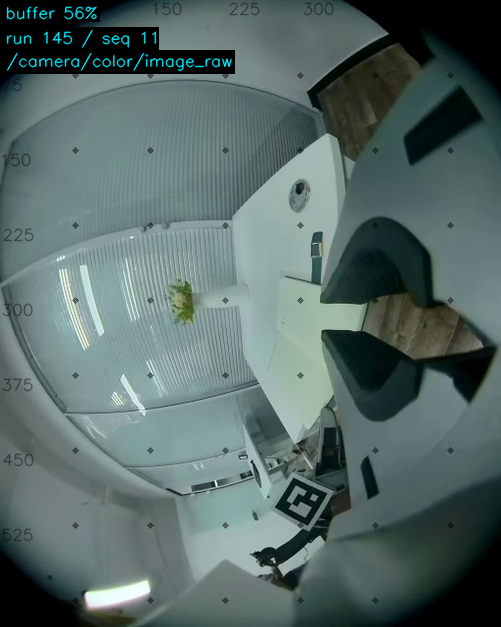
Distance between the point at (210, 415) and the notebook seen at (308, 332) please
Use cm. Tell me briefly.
Around 116.0 centimetres.
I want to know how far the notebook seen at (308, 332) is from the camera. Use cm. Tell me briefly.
The camera is 27.0 centimetres from the notebook seen at (308, 332).
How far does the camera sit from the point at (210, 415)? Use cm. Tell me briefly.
102.5 centimetres.
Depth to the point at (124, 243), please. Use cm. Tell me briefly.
About 52.1 centimetres from the camera.
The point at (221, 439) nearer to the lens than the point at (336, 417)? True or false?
False.
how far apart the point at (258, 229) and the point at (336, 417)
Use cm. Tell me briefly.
49.2 centimetres
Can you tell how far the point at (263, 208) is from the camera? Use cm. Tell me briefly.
The depth is 36.0 centimetres.
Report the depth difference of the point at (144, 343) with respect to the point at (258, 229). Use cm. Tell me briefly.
Roughly 27.7 centimetres farther from the camera.
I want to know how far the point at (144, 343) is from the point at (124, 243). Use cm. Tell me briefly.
Looks like 50.9 centimetres.
